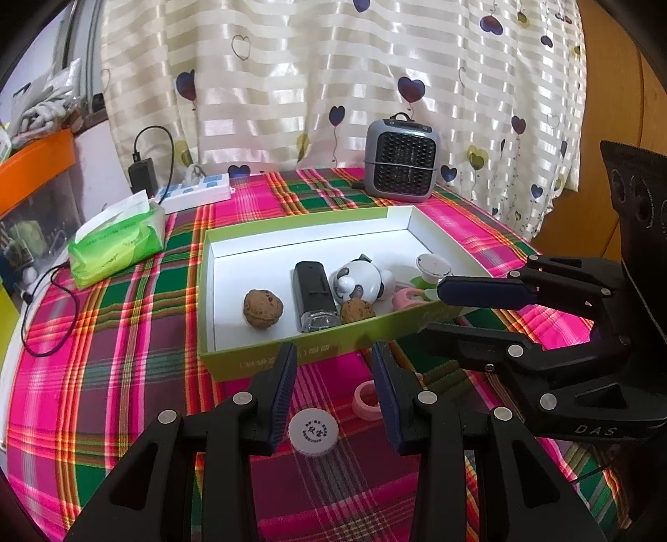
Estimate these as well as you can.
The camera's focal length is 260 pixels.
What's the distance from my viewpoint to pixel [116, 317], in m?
0.179 m from the camera.
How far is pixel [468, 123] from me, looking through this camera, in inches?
19.8 in.
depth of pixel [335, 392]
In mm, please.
Close to 156 mm.
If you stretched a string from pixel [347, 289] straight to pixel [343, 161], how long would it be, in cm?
My estimate is 42.3 cm.
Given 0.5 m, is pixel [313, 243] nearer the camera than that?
yes
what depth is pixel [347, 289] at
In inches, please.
I'd say 7.9 in.
